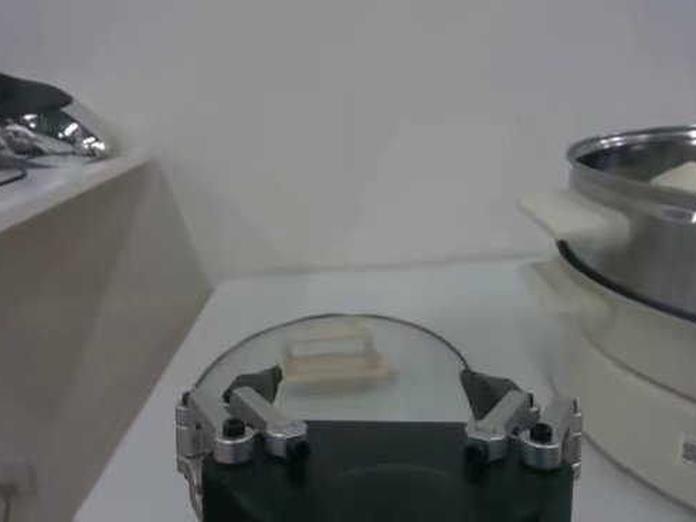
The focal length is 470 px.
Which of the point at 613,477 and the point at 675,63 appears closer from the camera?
the point at 613,477

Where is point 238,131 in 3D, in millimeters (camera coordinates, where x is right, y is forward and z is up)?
(-151, 649, 180)

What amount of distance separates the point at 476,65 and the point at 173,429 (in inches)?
21.78

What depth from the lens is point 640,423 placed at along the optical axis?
31.6 centimetres

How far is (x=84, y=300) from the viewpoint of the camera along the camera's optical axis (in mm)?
761

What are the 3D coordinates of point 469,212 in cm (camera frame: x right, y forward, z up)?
(18.0, 68.4, 7.2)

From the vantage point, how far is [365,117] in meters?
0.636

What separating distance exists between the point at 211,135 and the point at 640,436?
1.956 ft

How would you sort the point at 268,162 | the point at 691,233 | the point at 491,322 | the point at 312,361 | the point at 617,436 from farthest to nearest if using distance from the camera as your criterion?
1. the point at 268,162
2. the point at 491,322
3. the point at 312,361
4. the point at 617,436
5. the point at 691,233

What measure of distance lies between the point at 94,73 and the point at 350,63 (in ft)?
1.130

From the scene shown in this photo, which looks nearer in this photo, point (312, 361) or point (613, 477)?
point (613, 477)

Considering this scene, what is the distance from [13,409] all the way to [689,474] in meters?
1.016

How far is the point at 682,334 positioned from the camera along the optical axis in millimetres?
273

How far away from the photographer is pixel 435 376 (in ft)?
1.529

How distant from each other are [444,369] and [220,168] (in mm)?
421

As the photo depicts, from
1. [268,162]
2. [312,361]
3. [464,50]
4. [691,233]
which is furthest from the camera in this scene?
[268,162]

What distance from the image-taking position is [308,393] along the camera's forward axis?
45.8 centimetres

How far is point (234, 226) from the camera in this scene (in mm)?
704

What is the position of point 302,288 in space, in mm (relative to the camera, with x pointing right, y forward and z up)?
(-65, 670, -40)

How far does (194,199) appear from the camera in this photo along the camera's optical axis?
69.1cm

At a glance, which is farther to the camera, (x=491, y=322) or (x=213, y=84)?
(x=213, y=84)

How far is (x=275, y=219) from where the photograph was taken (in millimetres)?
698

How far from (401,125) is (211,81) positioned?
26.2 cm
